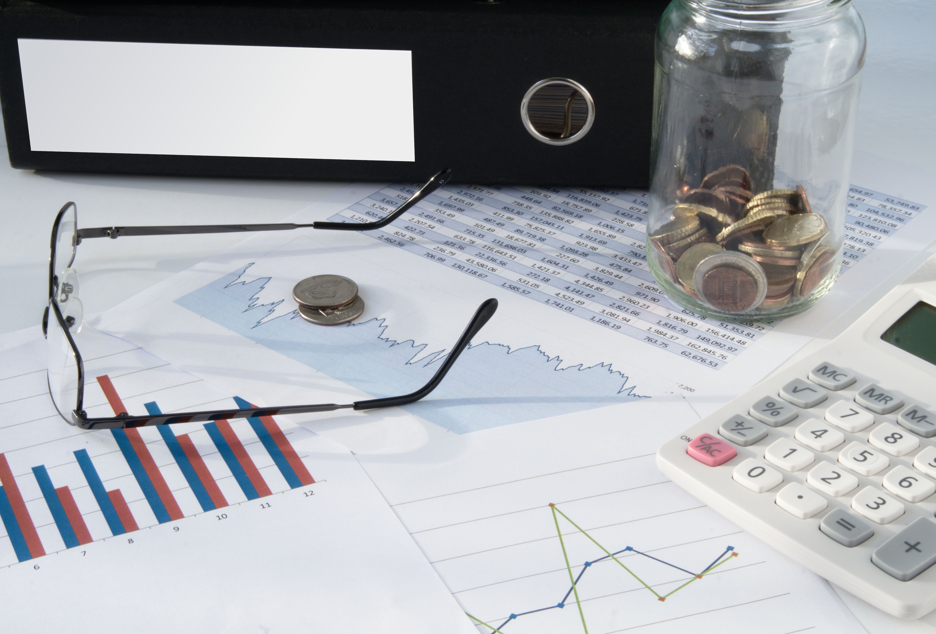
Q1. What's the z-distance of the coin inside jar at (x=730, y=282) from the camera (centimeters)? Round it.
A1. about 45 centimeters

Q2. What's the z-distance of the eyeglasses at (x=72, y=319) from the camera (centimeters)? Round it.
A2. about 45 centimeters

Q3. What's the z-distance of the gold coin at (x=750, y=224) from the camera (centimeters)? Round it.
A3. about 45 centimeters

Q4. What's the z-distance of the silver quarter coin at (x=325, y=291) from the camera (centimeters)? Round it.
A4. about 48 centimeters

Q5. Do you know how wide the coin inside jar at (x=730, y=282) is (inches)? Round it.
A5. about 1 inch

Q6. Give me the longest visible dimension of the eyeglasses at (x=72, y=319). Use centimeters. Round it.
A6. about 15 centimeters

